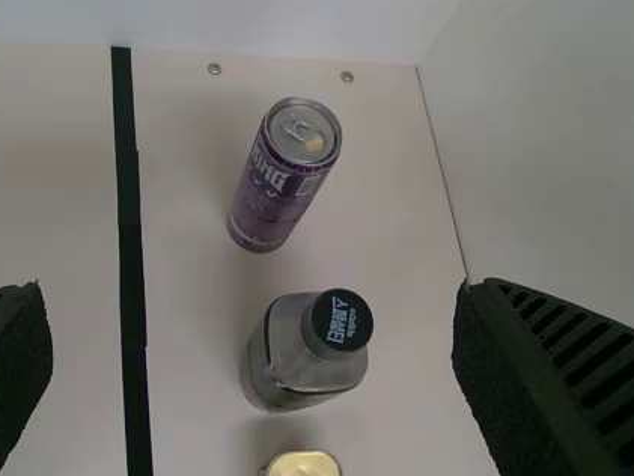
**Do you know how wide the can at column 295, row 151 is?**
53 mm

